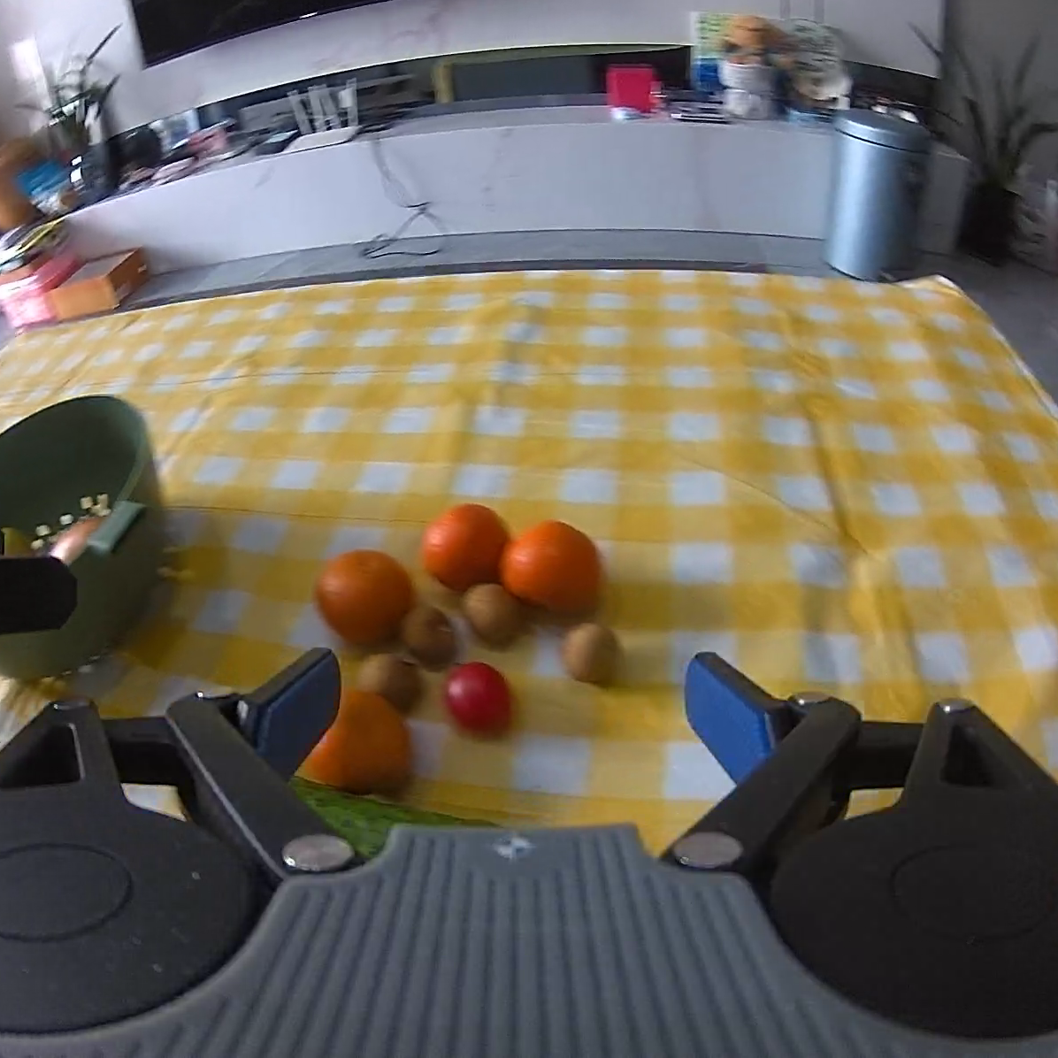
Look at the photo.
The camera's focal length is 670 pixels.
How wide is the red fruit at (x=478, y=692) where the fingers would close on it in mm? No need to be exact. Number only.
Answer: 27
Report the depth value at the red fruit at (x=478, y=692). Answer in mm. No need to be exact. Number only.
Answer: 266
